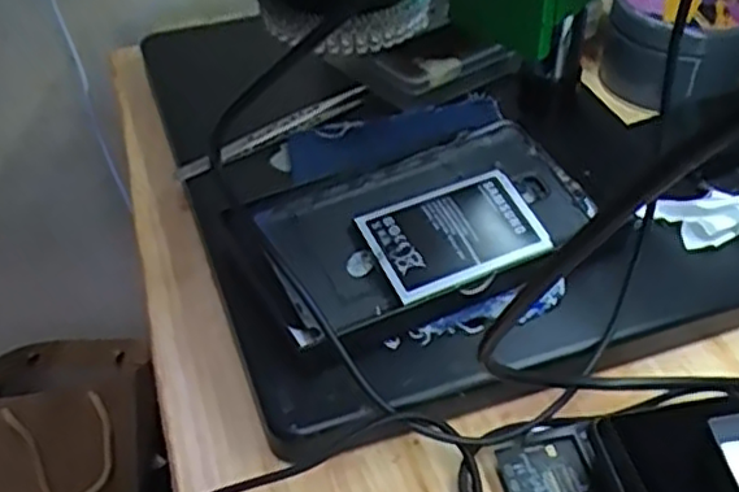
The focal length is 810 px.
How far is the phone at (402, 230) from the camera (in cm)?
38.0
